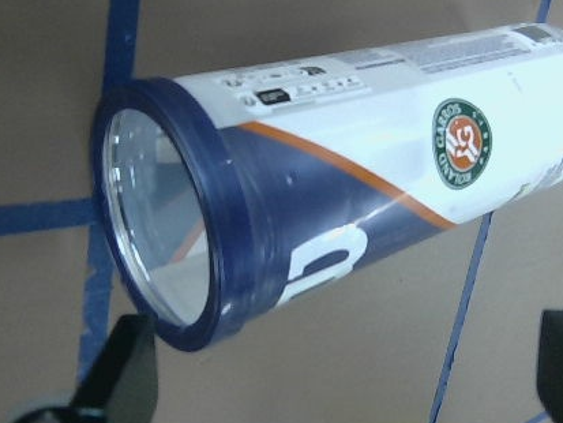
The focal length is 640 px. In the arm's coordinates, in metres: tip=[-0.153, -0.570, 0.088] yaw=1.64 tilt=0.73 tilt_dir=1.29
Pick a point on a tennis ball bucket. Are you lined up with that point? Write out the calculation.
Tennis ball bucket: pixel (254, 183)
Spot straight below the gripper: (293, 285)
Gap right in the picture ≈ -0.007 m
Gap up in the picture ≈ 0.032 m
Picture right, in the arm's axes = (cos(yaw), sin(yaw)) = (cos(1.64), sin(1.64)) = (-0.069, 0.998)
Picture up, in the arm's axes = (-sin(yaw), cos(yaw)) = (-0.998, -0.069)
Move = gap right * picture right + gap up * picture up = -0.007 * (-0.069, 0.998) + 0.032 * (-0.998, -0.069) = (-0.031, -0.009) m
New position = tip + move = (-0.153, -0.570) + (-0.031, -0.009) = (-0.184, -0.579) m
Length of the move = sqrt((-0.031)^2 + (-0.009)^2) = 0.032 m
Lined up (within 0.02 m)? 0.032 >= 0.02, so no
